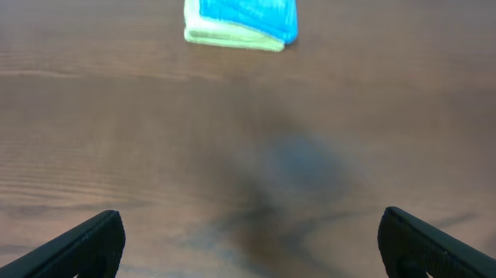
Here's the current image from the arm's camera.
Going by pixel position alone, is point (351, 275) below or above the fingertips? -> below
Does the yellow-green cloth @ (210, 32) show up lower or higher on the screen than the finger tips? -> higher
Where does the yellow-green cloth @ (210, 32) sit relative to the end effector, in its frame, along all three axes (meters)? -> left: 0.05, then up: 0.01, then forward: 0.36
